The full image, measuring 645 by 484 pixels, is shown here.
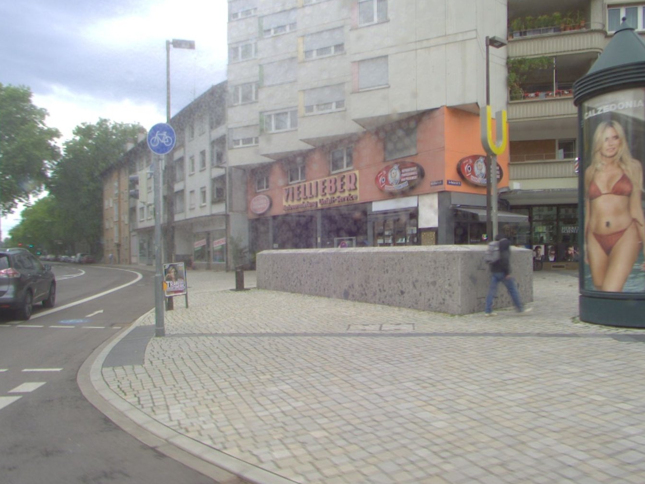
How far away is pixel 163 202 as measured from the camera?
46918 mm

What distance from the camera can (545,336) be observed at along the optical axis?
25.6ft

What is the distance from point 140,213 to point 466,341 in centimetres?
5235

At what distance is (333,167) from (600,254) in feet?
63.2

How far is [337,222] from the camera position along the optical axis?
34.5 meters

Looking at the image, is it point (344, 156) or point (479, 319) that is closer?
point (479, 319)

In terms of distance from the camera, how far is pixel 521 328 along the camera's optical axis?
27.4 ft

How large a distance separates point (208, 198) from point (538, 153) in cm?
2378

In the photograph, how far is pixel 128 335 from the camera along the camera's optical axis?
9405 mm

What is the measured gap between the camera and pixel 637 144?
816 centimetres

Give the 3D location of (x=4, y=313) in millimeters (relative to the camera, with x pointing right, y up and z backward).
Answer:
(-8294, -1798, -12129)

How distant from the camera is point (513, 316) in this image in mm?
9719

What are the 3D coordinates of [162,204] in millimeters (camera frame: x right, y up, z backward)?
(-16003, 3585, -47004)

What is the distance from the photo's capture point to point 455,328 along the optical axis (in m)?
8.70

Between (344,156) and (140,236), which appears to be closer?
(344,156)

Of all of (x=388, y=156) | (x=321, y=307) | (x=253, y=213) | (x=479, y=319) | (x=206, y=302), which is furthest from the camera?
(x=253, y=213)

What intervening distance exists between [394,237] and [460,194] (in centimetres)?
360

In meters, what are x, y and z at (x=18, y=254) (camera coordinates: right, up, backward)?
(-7.50, -0.29, -11.55)

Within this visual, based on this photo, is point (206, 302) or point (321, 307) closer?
point (321, 307)

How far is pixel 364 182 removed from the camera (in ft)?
77.2

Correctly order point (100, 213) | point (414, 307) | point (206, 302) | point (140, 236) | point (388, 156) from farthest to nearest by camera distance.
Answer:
point (100, 213), point (140, 236), point (388, 156), point (206, 302), point (414, 307)

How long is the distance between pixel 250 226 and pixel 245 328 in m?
25.0

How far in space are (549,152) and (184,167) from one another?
31.9 metres
